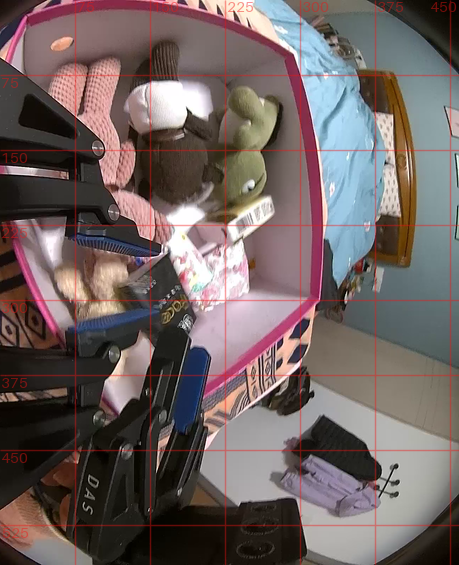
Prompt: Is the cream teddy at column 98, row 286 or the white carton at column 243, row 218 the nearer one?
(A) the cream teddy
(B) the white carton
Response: (A)

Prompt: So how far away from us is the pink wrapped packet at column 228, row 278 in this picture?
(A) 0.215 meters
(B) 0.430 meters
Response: (A)

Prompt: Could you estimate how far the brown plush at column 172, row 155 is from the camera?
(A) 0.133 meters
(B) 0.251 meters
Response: (A)

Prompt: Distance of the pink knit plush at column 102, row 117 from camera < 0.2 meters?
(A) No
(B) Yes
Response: (B)

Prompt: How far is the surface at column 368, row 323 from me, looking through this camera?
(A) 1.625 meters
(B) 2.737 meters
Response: (A)

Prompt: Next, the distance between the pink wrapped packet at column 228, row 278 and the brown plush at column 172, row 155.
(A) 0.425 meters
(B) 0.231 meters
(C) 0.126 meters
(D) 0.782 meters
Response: (C)

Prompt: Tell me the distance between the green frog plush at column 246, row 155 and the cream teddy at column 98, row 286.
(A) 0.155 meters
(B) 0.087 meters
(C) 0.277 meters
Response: (A)

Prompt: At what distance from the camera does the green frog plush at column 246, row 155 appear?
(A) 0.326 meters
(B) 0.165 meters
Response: (B)

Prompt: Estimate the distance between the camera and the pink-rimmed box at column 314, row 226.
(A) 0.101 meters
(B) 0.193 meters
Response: (B)

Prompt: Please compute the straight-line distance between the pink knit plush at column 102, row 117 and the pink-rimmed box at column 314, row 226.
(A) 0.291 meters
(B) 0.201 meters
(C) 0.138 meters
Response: (B)

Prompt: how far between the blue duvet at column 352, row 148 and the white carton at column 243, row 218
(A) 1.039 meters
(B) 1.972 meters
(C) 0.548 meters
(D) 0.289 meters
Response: (A)

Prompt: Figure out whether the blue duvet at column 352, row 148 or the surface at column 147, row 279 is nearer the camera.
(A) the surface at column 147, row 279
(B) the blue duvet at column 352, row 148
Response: (A)

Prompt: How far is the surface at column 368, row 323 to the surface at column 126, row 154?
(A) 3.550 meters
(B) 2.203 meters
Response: (B)

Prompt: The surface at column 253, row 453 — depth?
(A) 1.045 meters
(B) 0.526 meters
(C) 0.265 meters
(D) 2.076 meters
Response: (A)

